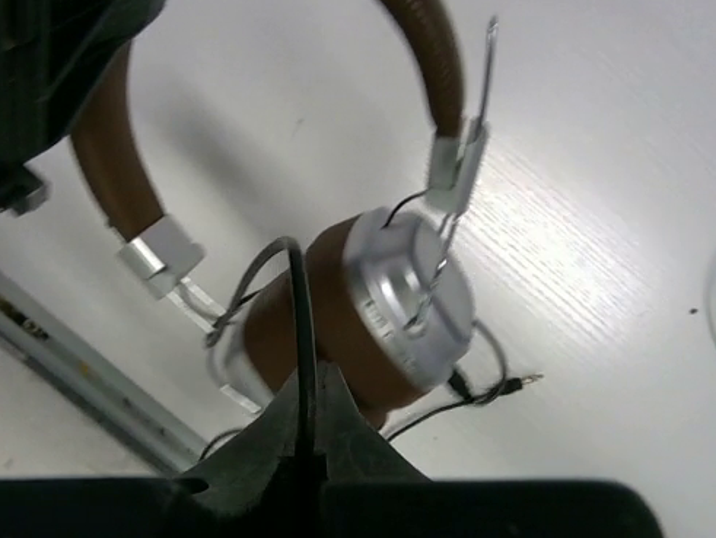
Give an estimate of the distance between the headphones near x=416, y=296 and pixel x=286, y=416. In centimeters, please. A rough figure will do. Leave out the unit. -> 11
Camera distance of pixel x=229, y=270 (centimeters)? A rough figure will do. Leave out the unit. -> 35
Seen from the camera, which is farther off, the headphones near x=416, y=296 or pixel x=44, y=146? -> headphones near x=416, y=296
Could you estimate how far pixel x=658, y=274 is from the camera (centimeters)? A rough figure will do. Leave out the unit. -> 37
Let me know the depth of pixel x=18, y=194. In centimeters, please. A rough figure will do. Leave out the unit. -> 14
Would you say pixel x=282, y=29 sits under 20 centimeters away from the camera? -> No.
